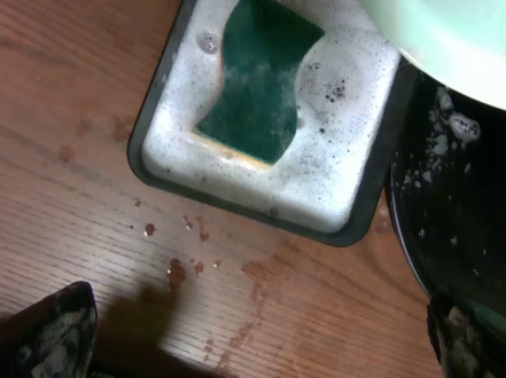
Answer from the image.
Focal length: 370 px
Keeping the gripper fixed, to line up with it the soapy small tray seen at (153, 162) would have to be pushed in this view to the right.
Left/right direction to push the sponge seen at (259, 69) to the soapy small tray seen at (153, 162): left.
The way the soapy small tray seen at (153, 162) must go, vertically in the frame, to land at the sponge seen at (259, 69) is up.
